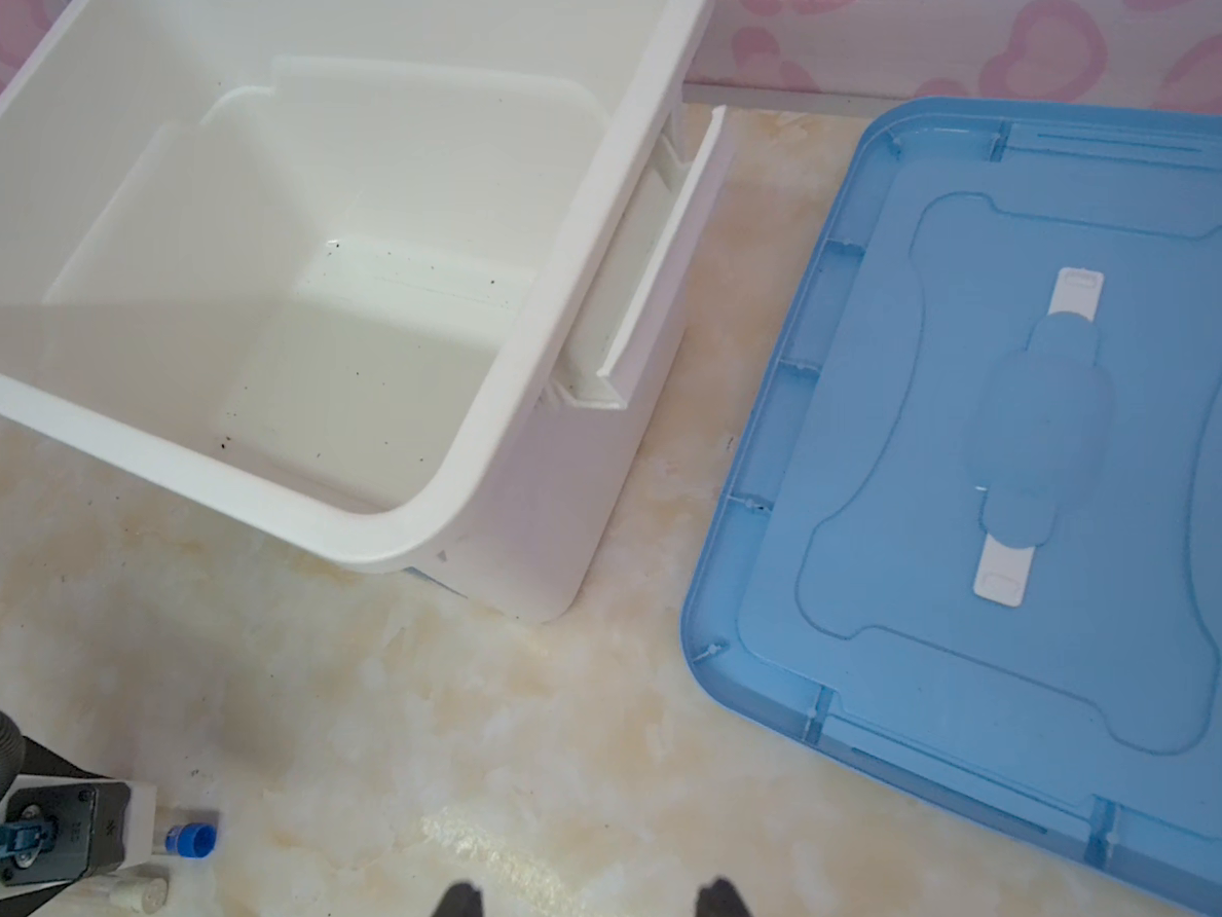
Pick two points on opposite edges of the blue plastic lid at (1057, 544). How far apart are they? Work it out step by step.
Physical size: about 33.3 cm
Edges: (1013, 833), (1124, 111)
Size in pixels = sqrt((1124 - 1013)^2 + (833 - 111)^2) = 730 px
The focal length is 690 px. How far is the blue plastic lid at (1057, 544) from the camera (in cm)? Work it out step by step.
Distance from the camera = focal length * physical size / size in pixels = 690 * 33.3 / 730 = 31.5 cm
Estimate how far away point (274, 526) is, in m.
0.194
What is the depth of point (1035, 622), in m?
0.287
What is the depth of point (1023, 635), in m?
0.286
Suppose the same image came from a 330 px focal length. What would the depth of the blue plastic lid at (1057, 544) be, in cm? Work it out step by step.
Distance from the camera = focal length * physical size / size in pixels = 330 * 33.3 / 730 = 15.1 cm
